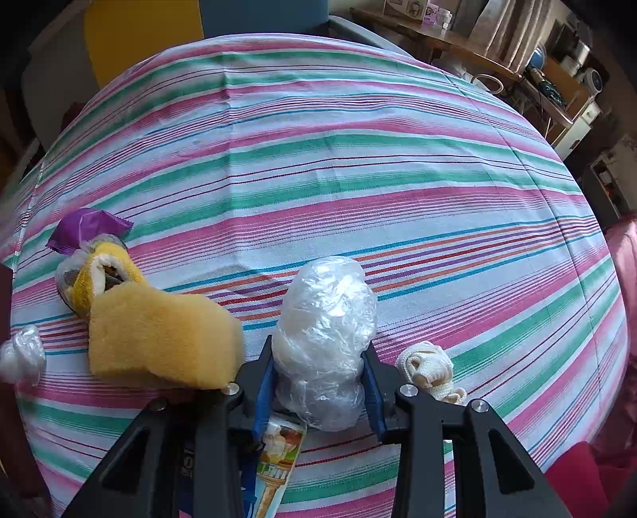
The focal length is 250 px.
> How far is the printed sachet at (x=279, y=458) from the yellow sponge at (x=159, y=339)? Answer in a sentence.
distance from the printed sachet at (x=279, y=458) to the yellow sponge at (x=159, y=339) is roughly 6.9 cm
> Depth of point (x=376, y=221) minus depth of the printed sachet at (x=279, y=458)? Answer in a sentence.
The range offset of point (x=376, y=221) beyond the printed sachet at (x=279, y=458) is 7.3 cm.
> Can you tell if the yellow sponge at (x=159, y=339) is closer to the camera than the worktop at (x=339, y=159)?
yes
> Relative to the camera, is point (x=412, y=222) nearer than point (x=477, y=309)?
no
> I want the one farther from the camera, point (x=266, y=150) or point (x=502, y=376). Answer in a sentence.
In terms of distance to the camera, between point (x=266, y=150) and point (x=502, y=376) the larger belongs to point (x=266, y=150).
